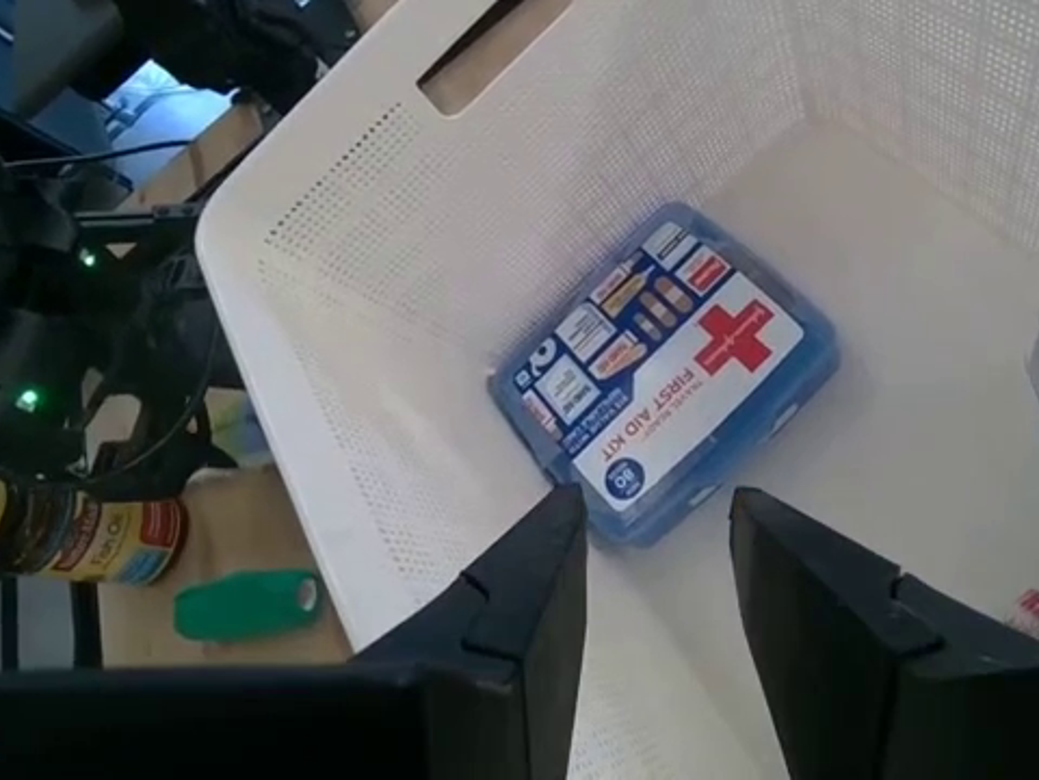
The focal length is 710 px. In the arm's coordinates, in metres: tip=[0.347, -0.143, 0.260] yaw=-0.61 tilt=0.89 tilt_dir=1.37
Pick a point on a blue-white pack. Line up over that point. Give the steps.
Blue-white pack: at (682, 356)
Where the gripper would land: (872, 648)
Gap right in the image ≈ -0.065 m
Gap up in the image ≈ 0.139 m
Image right, in the arm's axes = (cos(yaw), sin(yaw)) = (cos(-0.61), sin(-0.61)) = (0.820, -0.573)
Image up, in the arm's axes = (-sin(yaw), cos(yaw)) = (0.573, 0.820)
Move = gap right × image right + gap up × image up = -0.065 × (0.820, -0.573) + 0.139 × (0.573, 0.820) = (0.026, 0.151) m
Target = tip + move = (0.347, -0.143) + (0.026, 0.151) = (0.373, 0.008) m
Distance to move = √(0.026² + 0.151²) = 0.153 m
Lined up already (within 0.02 m)? 0.153 ≥ 0.02, so no
